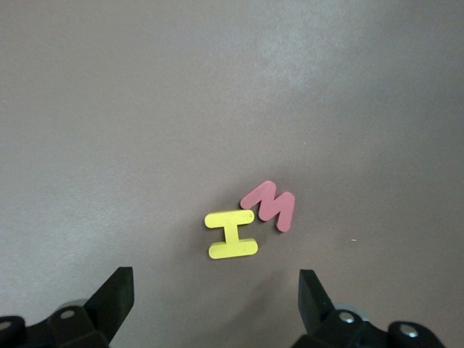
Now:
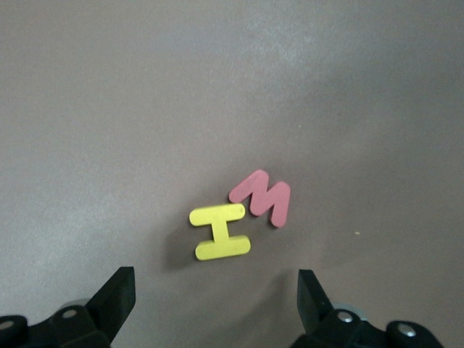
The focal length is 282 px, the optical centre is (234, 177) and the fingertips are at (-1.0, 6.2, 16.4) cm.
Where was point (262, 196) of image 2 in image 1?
[270, 203]
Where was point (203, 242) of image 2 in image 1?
[216, 243]
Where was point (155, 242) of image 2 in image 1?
[172, 242]
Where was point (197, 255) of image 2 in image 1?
[210, 254]
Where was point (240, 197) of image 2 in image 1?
[250, 204]
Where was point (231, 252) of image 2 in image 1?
[240, 253]
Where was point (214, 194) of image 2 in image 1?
[227, 201]
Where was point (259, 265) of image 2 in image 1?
[264, 265]
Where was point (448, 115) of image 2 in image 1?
[437, 137]
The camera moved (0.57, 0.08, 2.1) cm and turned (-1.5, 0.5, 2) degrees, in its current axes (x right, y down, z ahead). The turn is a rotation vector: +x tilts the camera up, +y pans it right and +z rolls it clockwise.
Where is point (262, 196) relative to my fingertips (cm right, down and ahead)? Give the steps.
Match in image 1: (270, 203)
Lens distortion: small
Without the rotation = (270, 203) rotated by (1.5, -0.5, -2) degrees = (268, 194)
Parallax in x = 268 - 262 = 6 px, too small to triangulate
Depth by eye ~ 15.9 cm
Right of the camera = (x - centre x) * depth / focal length = (262 - 234) * 15.9 / 282 = 1.6 cm
Down from the camera = (y - centre y) * depth / focal length = (196 - 177) * 15.9 / 282 = 1.1 cm
From the fingertips = (right, down, depth) - fingertips = (1.6, 1.1, 15.9) - (-1.0, 6.2, 16.4) = (2.6, -5.1, -0.5) cm
Between the fingers? no
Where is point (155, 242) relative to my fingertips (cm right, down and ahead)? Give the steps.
Match in image 1: (172, 242)
Lens distortion: small
Without the rotation = (172, 242) rotated by (1.5, -0.5, -2) degrees = (172, 237)
Parallax in x = 172 - 155 = 17 px
Pixels from centre = 172 - 234 = -62 px
Depth = (focal length * move right - pixels from centre * move ahead) / parallax = (282 * 0.57 - (-62) * 2.1) / 17 = (160.74 - (-130.2)) / 17 = 290.94 / 17 = 17.1 cm
Right of the camera = (x - centre x) * depth / focal length = (155 - 234) * 17.1 / 282 = -4.8 cm
Down from the camera = (y - centre y) * depth / focal length = (242 - 177) * 17.1 / 282 = 3.9 cm
From the fingertips = (right, down, depth) - fingertips = (-4.8, 3.9, 17.1) - (-1.0, 6.2, 16.4) = (-3.8, -2.3, 0.7) cm
Between the fingers? no
